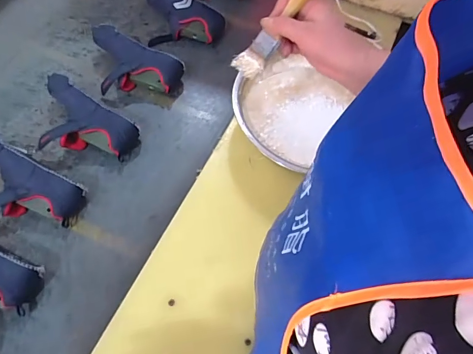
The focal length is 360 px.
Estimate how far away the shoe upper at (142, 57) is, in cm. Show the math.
Edges: (101, 83), (181, 83)
Physical size: about 19.5 cm
Size in pixels = 181 - 101 = 80 px
Depth = focal length * physical size / size in pixels = 360 * 19.5 / 80 = 87.8 cm
